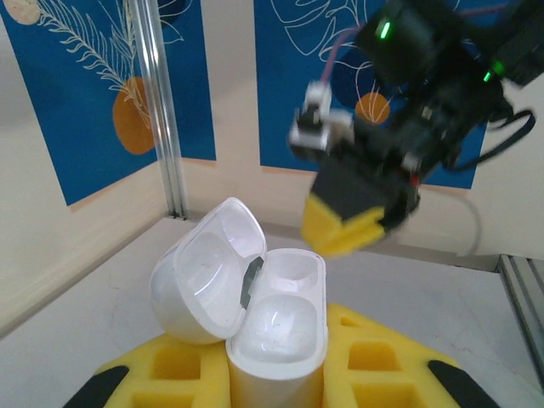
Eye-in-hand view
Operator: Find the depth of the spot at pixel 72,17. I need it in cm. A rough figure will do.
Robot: 55
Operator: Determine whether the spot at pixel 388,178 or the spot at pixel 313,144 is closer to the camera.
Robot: spot at pixel 388,178
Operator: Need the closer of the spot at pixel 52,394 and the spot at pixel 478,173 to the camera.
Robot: spot at pixel 52,394
